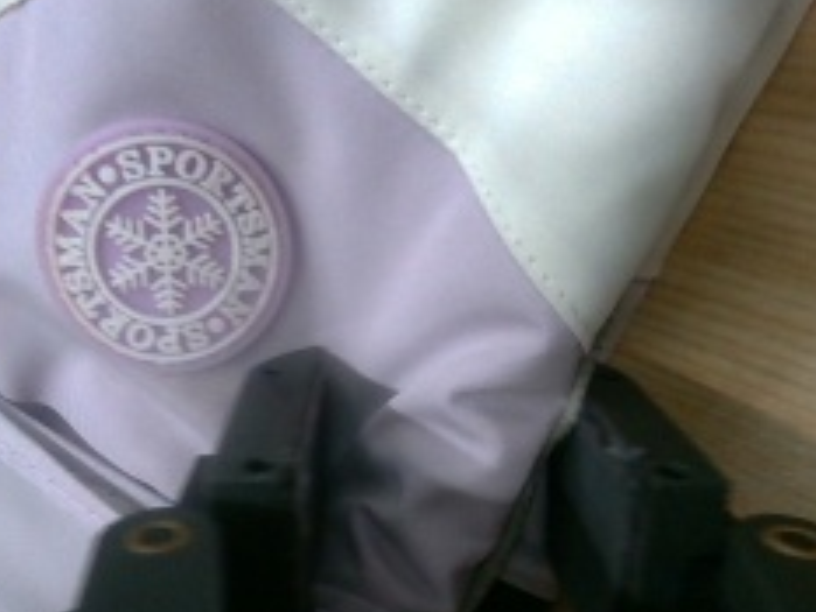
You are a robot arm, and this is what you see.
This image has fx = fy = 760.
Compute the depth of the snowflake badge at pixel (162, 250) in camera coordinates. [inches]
3.9 in
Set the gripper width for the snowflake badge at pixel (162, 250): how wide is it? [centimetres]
3.3 cm
